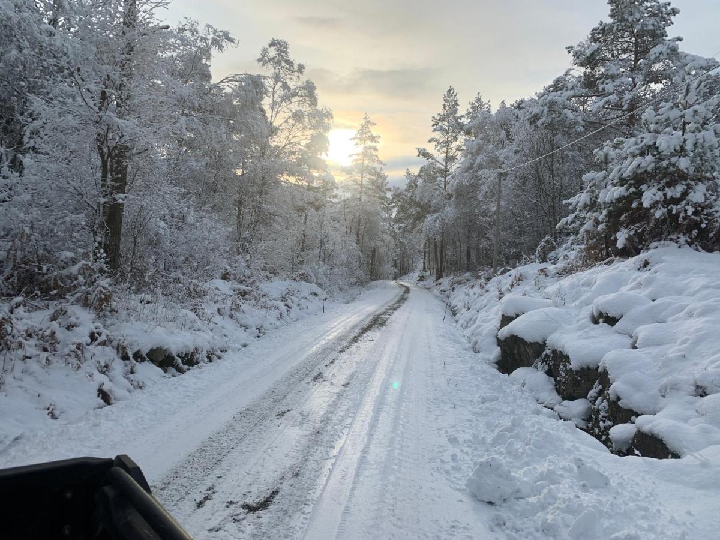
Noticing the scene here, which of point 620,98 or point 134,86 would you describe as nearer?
point 134,86

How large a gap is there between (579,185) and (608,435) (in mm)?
21260

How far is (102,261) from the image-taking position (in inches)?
322

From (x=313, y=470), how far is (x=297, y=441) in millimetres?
686

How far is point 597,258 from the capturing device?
36.4 ft

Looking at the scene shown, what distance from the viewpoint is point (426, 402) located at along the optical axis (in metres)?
6.54

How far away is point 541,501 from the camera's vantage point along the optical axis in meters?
3.71

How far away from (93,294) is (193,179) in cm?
1096

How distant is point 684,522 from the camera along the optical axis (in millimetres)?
3125

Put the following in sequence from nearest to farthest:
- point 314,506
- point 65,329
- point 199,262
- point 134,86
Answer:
point 314,506, point 65,329, point 134,86, point 199,262

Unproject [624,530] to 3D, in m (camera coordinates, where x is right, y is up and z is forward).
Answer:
(2.28, -2.24, 3.21)

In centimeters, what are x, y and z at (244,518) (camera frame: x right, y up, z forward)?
(-105, -227, 339)

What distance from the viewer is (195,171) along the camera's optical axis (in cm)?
1517

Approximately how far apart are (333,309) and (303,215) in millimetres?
9815

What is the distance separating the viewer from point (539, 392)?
281 inches

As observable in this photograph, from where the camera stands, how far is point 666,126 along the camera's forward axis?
9.63 metres

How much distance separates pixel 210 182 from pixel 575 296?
15914 millimetres

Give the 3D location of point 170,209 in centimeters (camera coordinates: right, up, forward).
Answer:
(-530, 168, 1038)

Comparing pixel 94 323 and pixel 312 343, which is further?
pixel 312 343

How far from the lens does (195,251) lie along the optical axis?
42.1ft

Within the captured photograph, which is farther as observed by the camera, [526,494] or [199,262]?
[199,262]

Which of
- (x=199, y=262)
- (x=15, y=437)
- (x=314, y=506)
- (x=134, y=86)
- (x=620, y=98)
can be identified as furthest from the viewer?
(x=620, y=98)

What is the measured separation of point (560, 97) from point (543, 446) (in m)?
19.4
